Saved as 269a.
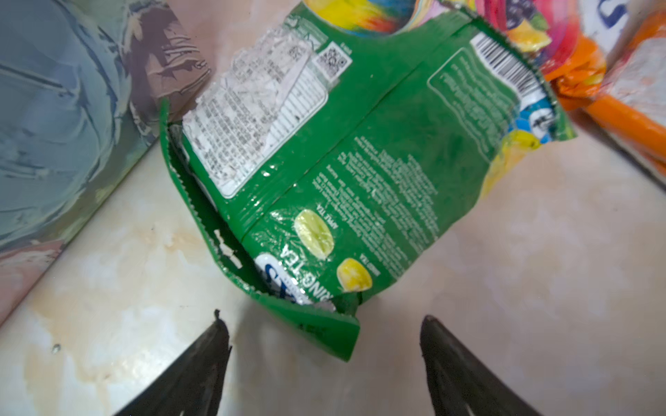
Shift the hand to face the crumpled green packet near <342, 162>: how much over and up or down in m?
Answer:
0.01 to the right, 0.06 up
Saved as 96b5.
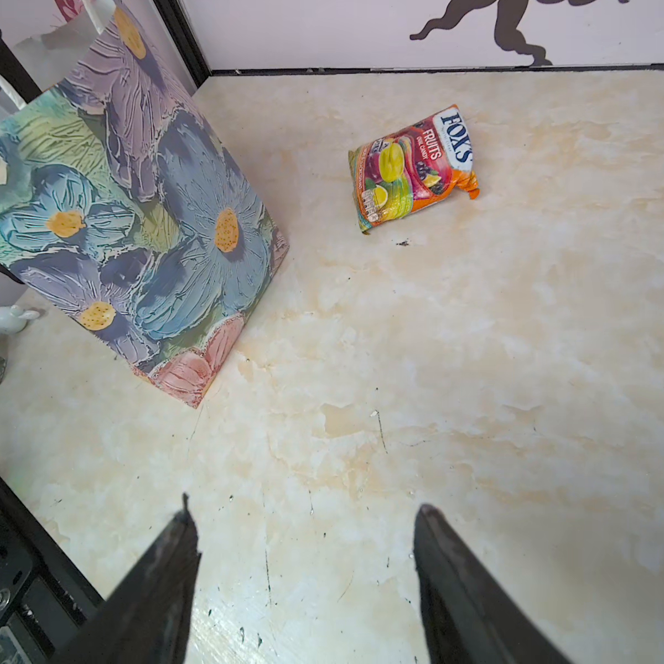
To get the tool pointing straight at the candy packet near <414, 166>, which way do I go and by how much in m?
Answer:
0.13 to the right, 0.04 up
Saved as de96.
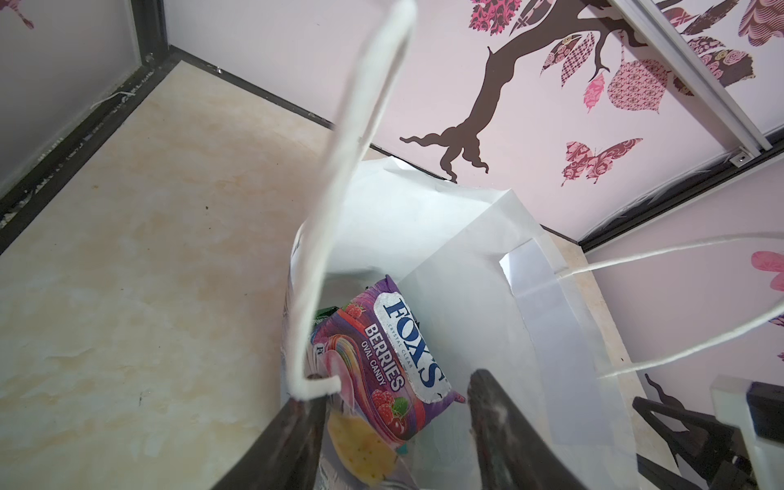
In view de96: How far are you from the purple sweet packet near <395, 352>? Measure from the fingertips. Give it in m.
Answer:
0.14
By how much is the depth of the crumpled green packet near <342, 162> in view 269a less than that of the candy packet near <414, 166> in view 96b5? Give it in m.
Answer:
0.32
